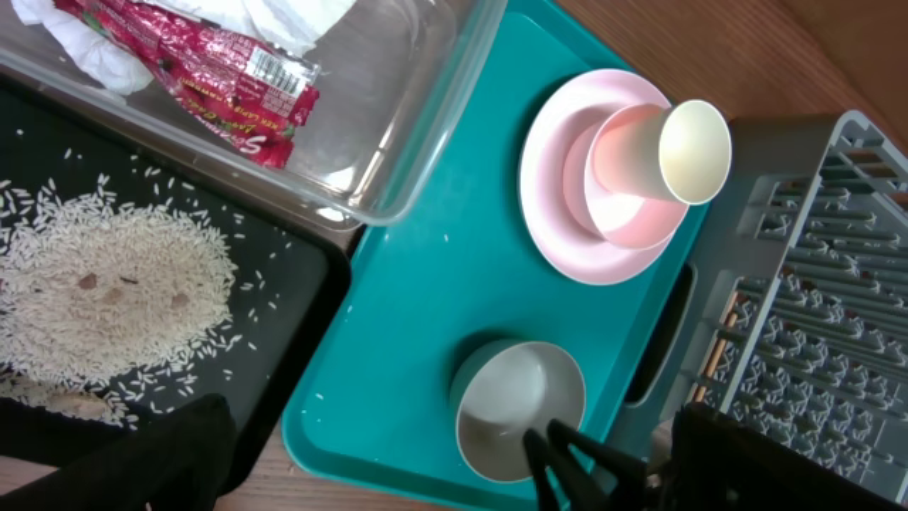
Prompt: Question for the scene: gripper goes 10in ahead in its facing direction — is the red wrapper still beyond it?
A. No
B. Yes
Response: A.

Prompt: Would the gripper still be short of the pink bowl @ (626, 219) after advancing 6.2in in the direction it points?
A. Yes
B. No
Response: A.

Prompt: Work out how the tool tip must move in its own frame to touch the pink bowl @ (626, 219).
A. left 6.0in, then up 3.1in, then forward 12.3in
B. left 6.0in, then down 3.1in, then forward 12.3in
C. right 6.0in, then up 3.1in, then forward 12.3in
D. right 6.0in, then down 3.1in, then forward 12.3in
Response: D.

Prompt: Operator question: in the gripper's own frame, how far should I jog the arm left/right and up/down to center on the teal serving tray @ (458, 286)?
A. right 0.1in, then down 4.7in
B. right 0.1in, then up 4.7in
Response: A.

